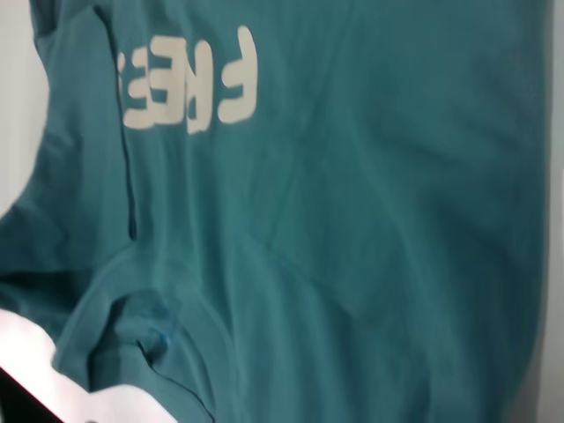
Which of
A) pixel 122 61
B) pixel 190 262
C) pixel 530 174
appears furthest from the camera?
pixel 122 61

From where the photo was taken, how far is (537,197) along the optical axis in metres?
0.178

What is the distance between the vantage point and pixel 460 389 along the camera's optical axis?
7.37 inches

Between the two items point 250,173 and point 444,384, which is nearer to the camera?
point 444,384

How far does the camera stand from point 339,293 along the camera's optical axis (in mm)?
234

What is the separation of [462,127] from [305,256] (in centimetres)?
9.4

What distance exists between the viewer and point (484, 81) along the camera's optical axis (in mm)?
185

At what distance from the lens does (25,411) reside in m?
0.715

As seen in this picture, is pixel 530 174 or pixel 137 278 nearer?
pixel 530 174

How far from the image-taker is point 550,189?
0.176 metres

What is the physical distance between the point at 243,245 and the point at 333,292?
68 mm

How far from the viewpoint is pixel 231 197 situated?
0.966ft

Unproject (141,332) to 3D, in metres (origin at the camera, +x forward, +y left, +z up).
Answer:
(0.366, 0.099, -0.081)

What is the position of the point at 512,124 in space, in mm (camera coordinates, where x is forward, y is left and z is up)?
(180, -75, 30)

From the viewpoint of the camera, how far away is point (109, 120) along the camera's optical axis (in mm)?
402

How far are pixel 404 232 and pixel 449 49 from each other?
0.069 metres

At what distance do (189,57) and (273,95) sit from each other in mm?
85

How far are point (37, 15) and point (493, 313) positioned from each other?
454mm

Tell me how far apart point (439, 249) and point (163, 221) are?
20.4 cm

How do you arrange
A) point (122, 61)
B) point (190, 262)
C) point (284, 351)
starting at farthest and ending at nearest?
point (122, 61)
point (190, 262)
point (284, 351)

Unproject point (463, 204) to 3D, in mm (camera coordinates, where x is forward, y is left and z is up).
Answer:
(191, -63, 4)

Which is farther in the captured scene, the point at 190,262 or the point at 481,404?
the point at 190,262

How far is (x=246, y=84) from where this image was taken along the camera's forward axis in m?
0.285
